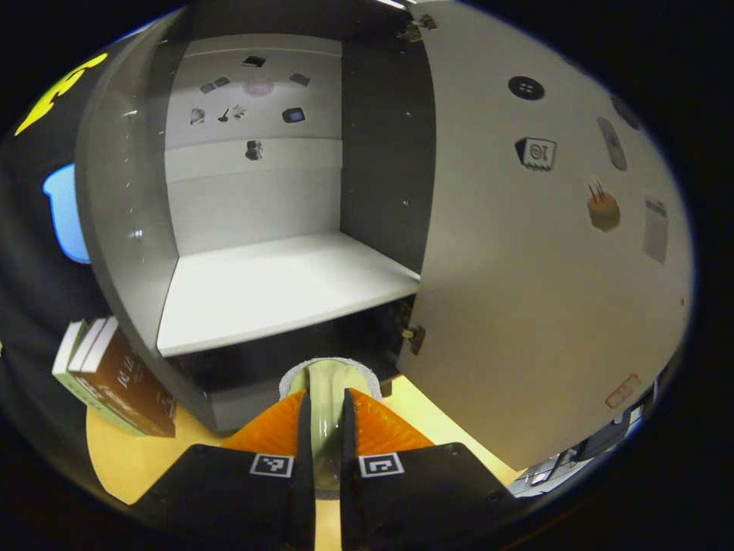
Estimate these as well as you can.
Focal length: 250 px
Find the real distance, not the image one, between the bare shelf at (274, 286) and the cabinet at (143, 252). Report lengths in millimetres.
about 184 millimetres
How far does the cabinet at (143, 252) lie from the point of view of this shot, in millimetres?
about 189 millimetres
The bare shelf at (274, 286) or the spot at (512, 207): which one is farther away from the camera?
the bare shelf at (274, 286)
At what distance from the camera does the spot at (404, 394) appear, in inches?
about 19.5 inches
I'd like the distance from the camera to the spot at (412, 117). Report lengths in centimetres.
about 29.7 centimetres
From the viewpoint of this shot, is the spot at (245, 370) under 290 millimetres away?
no
